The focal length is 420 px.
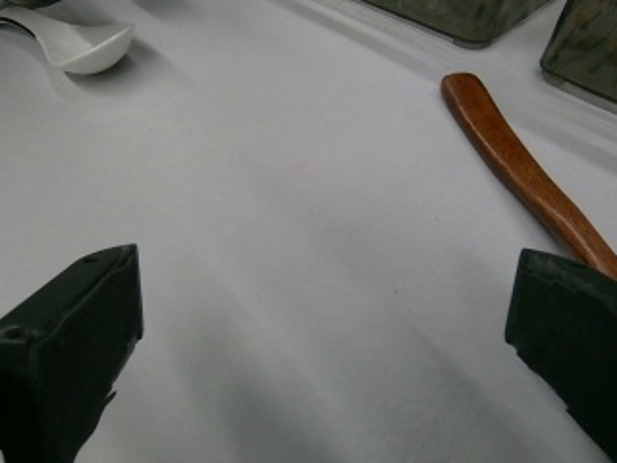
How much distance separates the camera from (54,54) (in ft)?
0.676

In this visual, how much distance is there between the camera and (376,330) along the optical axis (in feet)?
0.404

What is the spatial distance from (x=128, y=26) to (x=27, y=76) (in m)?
0.065

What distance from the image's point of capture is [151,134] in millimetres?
180

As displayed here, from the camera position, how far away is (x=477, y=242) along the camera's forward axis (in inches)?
5.47

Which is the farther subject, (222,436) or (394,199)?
(394,199)

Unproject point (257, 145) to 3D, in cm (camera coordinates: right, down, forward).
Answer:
(-2.1, -3.5, 17.2)

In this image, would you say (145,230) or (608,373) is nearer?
(608,373)

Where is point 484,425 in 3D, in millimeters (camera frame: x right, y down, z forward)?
(44, 48, 107)

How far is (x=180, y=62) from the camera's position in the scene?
0.694 feet

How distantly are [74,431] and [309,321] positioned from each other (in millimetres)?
76

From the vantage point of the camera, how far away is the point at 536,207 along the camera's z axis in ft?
0.463

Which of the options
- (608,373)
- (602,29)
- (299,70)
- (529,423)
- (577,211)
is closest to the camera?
(608,373)

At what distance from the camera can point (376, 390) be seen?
4.46 inches

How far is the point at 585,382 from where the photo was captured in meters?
0.073

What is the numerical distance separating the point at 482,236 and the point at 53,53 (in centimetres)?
22.1

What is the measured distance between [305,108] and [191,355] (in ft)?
0.375

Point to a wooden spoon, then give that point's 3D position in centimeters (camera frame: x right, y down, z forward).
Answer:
[527,174], at (7.4, -1.9, 14.7)
